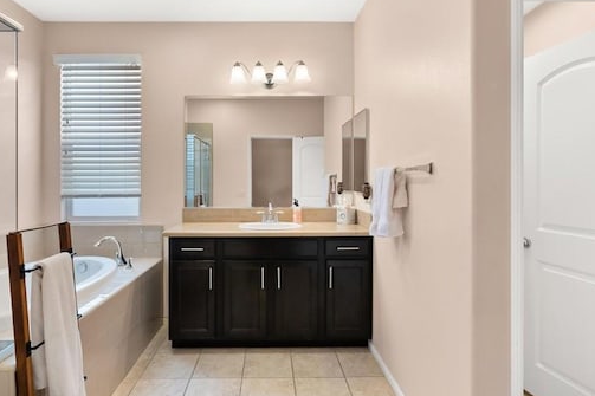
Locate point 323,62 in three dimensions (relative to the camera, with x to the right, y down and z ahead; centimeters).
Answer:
(21, -115, 339)

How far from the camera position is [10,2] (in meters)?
2.76

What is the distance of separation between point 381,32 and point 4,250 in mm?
2419

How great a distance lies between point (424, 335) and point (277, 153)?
189 cm

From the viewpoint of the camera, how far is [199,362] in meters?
2.71

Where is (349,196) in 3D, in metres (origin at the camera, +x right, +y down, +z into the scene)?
(0.43, -0.01, 3.45)

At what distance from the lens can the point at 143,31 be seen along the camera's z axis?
3.26 metres

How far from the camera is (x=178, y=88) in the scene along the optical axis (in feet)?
10.9

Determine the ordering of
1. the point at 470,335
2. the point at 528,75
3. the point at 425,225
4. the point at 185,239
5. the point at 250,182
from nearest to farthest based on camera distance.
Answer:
the point at 470,335 → the point at 425,225 → the point at 528,75 → the point at 185,239 → the point at 250,182

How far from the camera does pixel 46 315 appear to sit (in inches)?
62.3

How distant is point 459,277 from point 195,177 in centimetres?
234

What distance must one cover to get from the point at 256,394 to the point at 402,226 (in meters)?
1.26

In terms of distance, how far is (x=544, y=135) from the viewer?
2193mm

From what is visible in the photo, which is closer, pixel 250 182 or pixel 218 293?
pixel 218 293

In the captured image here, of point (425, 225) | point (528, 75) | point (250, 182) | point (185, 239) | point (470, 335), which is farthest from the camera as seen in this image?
point (250, 182)

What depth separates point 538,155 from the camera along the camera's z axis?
2.23 m

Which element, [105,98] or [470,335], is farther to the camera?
[105,98]

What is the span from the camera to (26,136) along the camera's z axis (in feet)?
9.91

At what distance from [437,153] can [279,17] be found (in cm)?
206

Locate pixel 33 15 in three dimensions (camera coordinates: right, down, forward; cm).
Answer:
(-210, -145, 304)

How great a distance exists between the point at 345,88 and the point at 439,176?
189cm

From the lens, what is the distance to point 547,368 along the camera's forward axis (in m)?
2.26

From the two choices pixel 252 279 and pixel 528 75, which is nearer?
pixel 528 75
